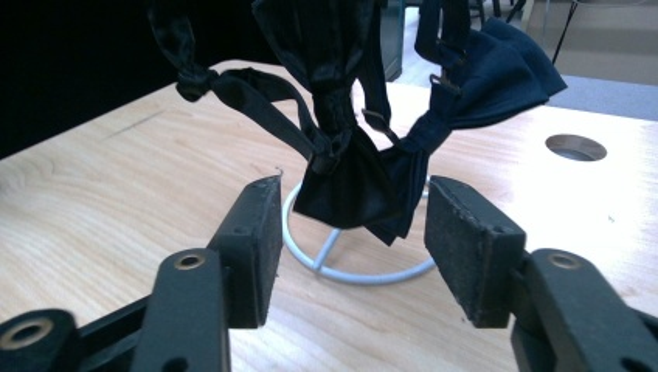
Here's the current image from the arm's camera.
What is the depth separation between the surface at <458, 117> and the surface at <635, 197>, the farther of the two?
Estimated 10.2cm.

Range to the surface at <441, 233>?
The camera is 9.5cm from the surface at <441, 233>.

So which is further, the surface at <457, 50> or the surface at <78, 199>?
The surface at <78, 199>, by depth.

